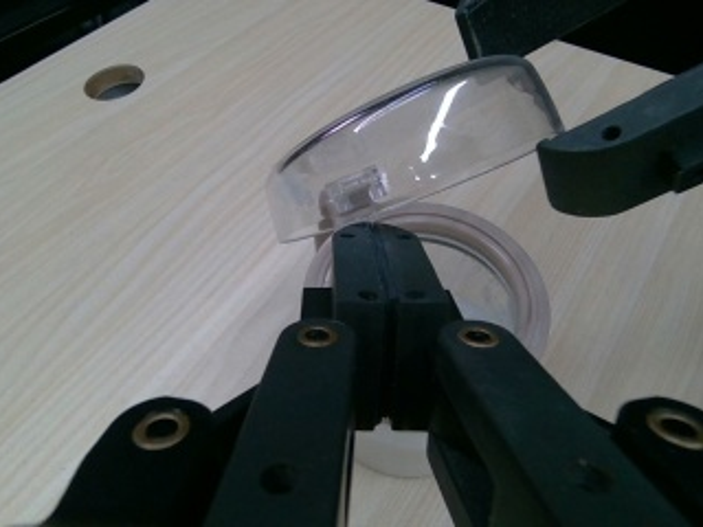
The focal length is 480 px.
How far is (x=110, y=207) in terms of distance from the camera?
0.308 meters

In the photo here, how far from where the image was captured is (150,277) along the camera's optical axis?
275mm

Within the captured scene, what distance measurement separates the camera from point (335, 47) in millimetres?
409

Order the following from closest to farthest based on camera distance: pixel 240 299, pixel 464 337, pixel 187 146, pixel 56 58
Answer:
1. pixel 464 337
2. pixel 240 299
3. pixel 187 146
4. pixel 56 58

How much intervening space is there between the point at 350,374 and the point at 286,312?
19.6cm

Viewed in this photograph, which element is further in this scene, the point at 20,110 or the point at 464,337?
the point at 20,110

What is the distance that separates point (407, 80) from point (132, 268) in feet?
0.820

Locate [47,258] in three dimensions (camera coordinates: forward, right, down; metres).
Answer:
(0.285, -0.186, -0.003)

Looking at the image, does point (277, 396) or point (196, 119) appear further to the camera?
point (196, 119)

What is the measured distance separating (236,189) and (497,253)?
7.85 inches

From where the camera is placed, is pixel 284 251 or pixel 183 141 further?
pixel 183 141

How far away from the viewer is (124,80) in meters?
0.407

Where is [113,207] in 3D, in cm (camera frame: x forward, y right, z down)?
(30.8, -15.7, -3.7)

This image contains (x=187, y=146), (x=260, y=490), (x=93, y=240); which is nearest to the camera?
(x=260, y=490)

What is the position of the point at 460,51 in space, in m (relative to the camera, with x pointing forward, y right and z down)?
(0.400, 0.091, -0.177)

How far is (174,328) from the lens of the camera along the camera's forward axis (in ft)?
0.838

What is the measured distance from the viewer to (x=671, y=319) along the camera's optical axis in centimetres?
25.3

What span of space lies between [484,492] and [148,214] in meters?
0.287

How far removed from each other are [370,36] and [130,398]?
0.347m

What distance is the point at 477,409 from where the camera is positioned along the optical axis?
0.061 m

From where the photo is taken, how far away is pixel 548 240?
0.285 m

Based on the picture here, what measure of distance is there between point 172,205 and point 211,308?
0.087m

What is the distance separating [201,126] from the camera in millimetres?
352
